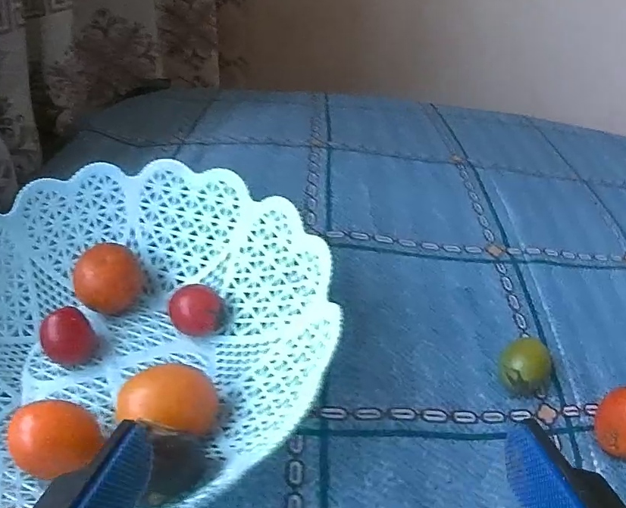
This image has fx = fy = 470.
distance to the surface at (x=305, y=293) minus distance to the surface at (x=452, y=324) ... -4 centimeters.
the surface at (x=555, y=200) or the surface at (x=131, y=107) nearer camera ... The surface at (x=555, y=200).
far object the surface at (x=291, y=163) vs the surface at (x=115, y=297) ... The surface at (x=291, y=163).
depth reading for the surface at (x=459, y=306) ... 27 centimeters.
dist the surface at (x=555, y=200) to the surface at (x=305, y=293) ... 27 centimeters.
